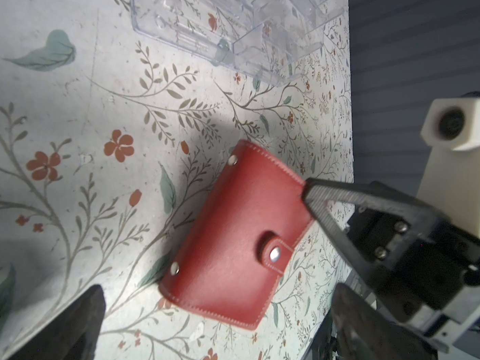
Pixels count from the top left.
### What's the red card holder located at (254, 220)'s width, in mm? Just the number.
68

